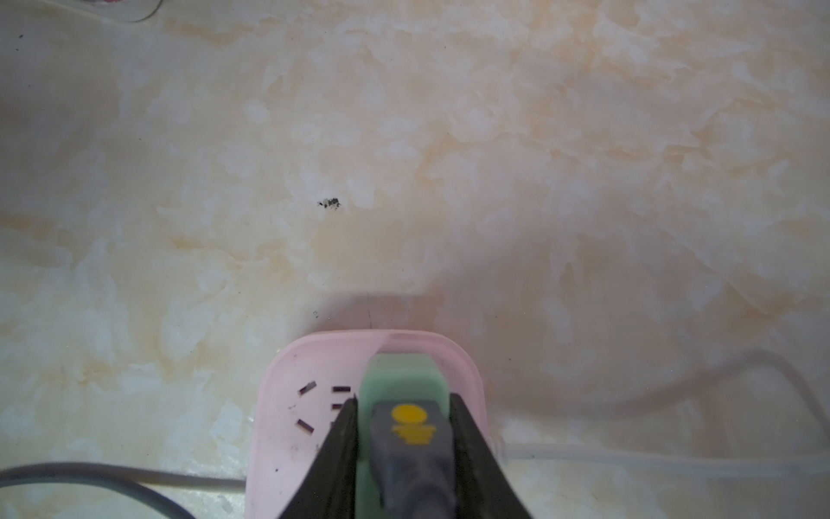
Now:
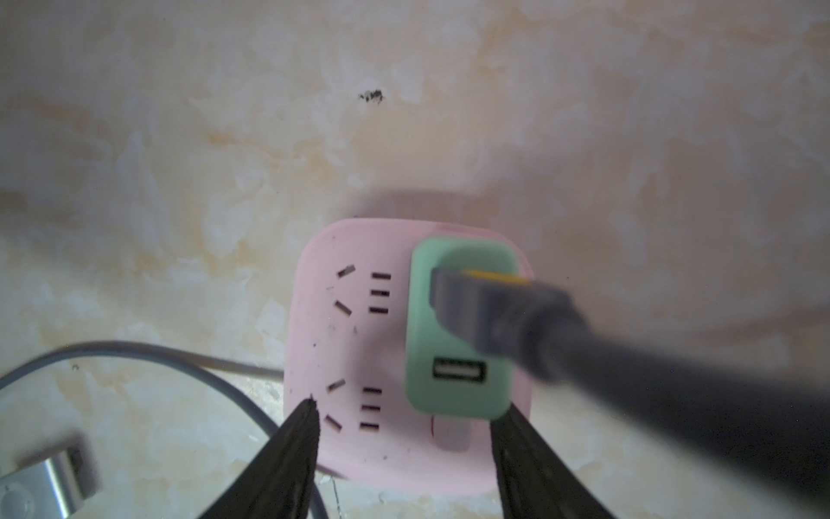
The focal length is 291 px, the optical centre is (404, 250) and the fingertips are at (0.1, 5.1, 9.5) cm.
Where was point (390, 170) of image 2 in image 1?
[346, 267]
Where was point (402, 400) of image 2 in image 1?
out of view
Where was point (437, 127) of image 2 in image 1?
[388, 229]
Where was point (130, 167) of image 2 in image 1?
[89, 273]
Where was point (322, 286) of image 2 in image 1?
[284, 406]
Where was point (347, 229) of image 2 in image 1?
[308, 346]
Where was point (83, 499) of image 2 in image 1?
out of view
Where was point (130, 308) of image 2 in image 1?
[71, 423]
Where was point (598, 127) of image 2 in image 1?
[521, 226]
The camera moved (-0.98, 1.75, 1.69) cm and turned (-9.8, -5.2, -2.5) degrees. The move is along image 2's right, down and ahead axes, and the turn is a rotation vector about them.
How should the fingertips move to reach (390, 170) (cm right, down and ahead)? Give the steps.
In image 1: (346, 267)
Lens distortion: small, but non-square pixels can throw off triangulation
Depth by eye ≈ 14.4 cm
Right of the camera ≈ -0.7 cm
Down from the camera ≈ -3.7 cm
Offset = (right, down, depth) − fingertips = (-0.7, -3.7, 14.4) − (0.1, 5.1, 9.5) = (-0.8, -8.8, 4.9) cm
Is that point where the fingertips would close? no
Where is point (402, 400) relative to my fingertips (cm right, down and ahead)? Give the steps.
In image 1: out of view, so can't triangulate
Depth by eye ≈ 11.1 cm
Right of the camera ≈ -0.1 cm
Down from the camera ≈ 5.4 cm
Offset = (right, down, depth) − fingertips = (-0.1, 5.4, 11.1) − (0.1, 5.1, 9.5) = (-0.2, 0.3, 1.6) cm
Is that point where the fingertips would close? maybe
